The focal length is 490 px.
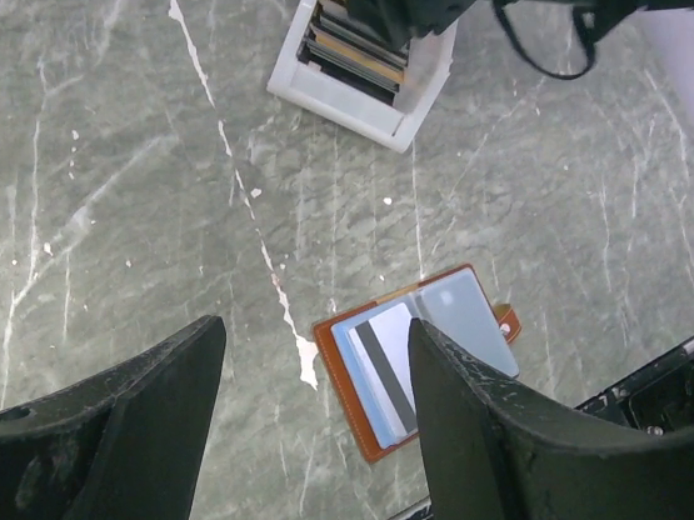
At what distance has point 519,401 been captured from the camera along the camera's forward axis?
0.084 meters

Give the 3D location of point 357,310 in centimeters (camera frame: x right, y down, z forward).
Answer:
(0.7, 3.8, 37.1)

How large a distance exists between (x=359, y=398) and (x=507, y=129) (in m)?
0.315

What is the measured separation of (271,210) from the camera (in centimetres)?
37.2

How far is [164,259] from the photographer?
331mm

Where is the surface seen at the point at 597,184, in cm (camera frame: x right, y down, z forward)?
(26.7, -8.1, 52.7)

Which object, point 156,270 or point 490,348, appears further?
point 490,348

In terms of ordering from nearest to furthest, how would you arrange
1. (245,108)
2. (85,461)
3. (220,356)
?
(85,461)
(220,356)
(245,108)

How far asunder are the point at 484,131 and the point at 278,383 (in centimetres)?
31.6

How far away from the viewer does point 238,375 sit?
0.327m

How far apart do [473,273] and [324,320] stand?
0.471 feet

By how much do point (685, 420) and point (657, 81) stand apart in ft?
1.386

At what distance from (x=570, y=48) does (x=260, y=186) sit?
43.4 cm

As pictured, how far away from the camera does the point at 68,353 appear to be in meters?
0.292

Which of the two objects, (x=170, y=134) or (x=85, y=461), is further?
(x=170, y=134)

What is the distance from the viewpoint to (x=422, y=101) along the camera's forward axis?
0.383 metres

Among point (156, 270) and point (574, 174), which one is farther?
point (574, 174)

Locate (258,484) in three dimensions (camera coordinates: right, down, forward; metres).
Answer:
(-0.058, 0.146, 0.312)

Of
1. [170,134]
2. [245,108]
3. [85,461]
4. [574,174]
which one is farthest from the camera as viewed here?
[574,174]

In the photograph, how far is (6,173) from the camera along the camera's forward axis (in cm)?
30.7

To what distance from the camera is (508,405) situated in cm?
8.2

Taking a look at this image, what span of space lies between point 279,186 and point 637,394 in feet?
1.232

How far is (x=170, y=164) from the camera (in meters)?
0.351
